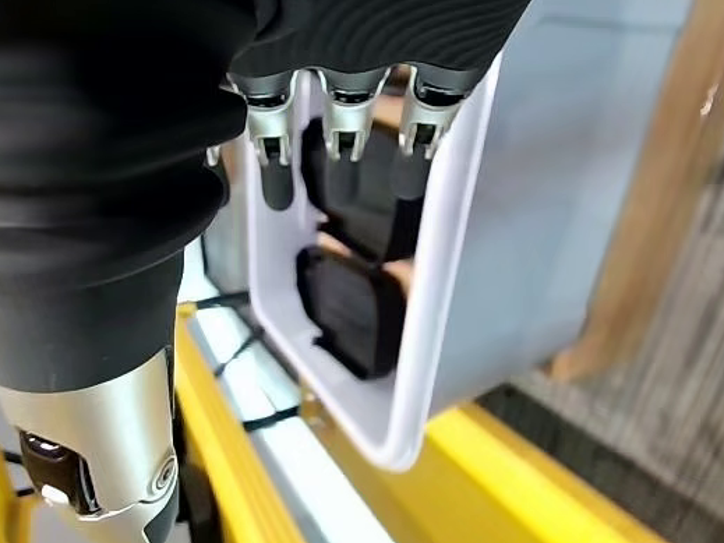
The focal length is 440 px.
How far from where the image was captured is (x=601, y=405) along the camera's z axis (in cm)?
73.9

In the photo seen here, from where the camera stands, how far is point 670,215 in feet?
1.759

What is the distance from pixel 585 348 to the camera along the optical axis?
22.42 inches

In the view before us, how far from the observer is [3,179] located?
0.046 m

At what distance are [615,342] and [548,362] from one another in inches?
4.77

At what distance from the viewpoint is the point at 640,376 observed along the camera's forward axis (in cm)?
68.1

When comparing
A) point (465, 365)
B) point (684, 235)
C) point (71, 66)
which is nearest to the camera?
point (71, 66)

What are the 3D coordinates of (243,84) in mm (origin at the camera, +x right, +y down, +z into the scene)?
(-34, -54, 124)

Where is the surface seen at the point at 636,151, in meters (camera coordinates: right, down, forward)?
(0.253, -0.111, 0.435)

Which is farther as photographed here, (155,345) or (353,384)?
(353,384)

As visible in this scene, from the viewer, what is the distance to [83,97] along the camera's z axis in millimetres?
44

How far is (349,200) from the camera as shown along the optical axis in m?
0.500

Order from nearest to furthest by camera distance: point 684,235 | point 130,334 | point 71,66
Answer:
1. point 71,66
2. point 130,334
3. point 684,235

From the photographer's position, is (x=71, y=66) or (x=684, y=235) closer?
(x=71, y=66)

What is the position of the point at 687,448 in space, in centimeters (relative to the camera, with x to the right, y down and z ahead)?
(44.6, 24.5, 65.1)

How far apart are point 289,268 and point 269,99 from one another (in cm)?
55.9

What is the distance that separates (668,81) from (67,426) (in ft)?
1.655

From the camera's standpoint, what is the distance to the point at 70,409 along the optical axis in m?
0.066

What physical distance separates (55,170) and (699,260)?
70.1cm

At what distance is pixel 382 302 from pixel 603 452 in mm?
534

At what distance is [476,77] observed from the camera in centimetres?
11.0

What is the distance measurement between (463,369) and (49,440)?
0.380 m

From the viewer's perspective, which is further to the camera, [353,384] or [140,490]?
[353,384]
